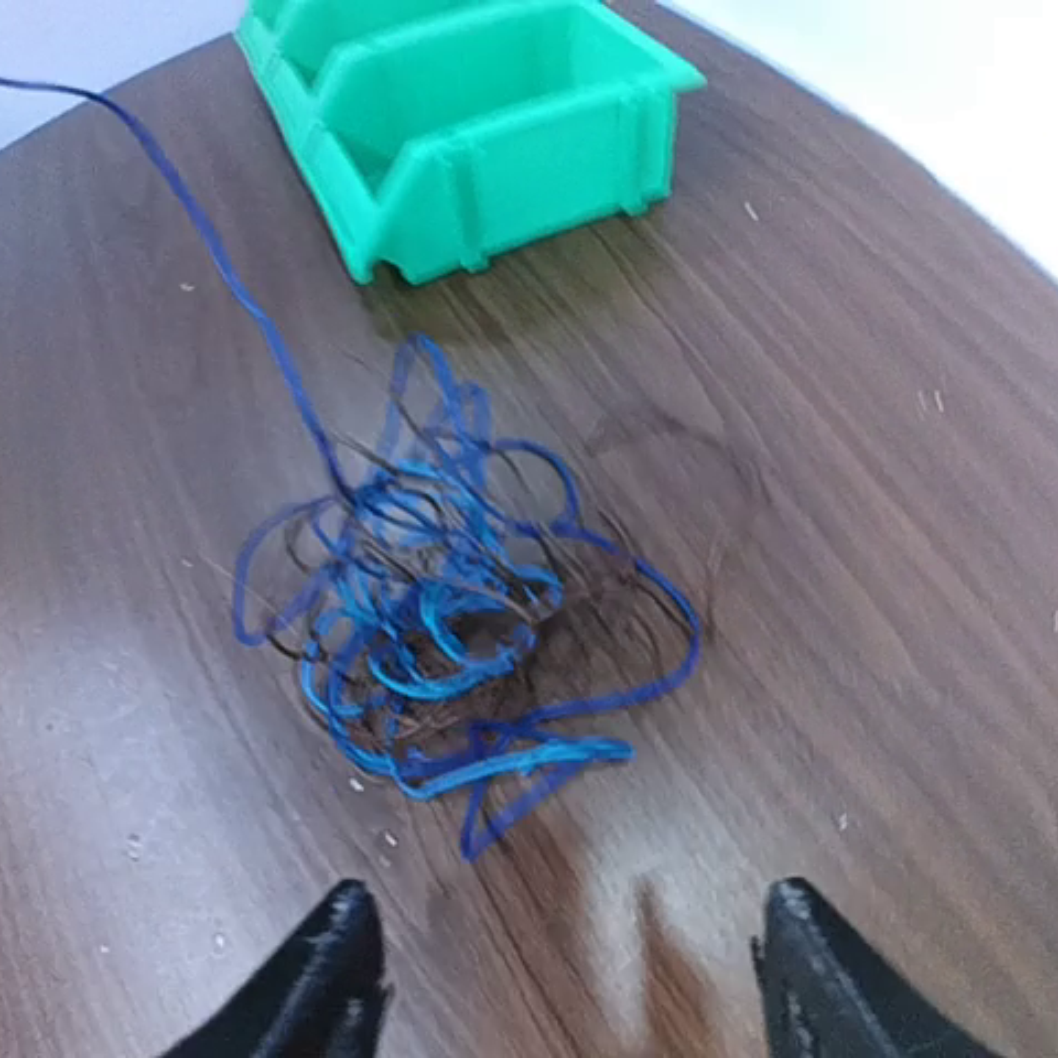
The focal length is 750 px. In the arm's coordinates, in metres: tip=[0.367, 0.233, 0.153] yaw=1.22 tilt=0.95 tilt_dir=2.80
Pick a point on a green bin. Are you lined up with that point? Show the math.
Green bin: pixel (492, 87)
Going straight down, the gripper lands at: (575, 927)
Error right in the picture ≈ -0.039 m
Error up in the picture ≈ 0.404 m
Picture right, in the arm's axes = (cos(yaw), sin(yaw)) = (cos(1.22), sin(1.22)) = (0.344, 0.939)
Picture up, in the arm's axes = (-sin(yaw), cos(yaw)) = (-0.939, 0.344)
Move = error right × picture right + error up × picture up = -0.039 × (0.344, 0.939) + 0.404 × (-0.939, 0.344) = (-0.393, 0.102) m
New position = tip + move = (0.367, 0.233) + (-0.393, 0.102) = (-0.026, 0.335) m
Distance to move = √((-0.393)² + 0.102²) = 0.406 m
Lined up (within 0.02 m)? 0.406 ≥ 0.02, so no
